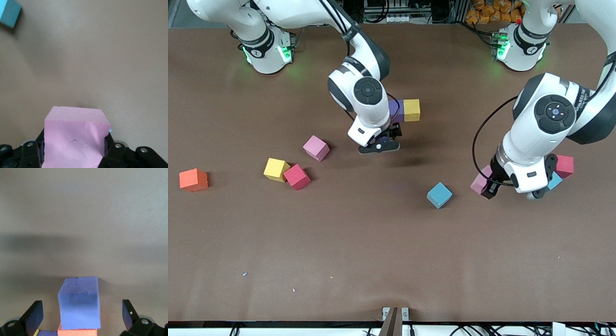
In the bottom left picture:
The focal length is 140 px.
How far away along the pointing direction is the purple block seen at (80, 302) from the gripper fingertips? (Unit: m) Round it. ~0.02 meters.
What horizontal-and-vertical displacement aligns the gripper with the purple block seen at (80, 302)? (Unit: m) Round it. 0.01 meters to the left; 0.01 meters down.
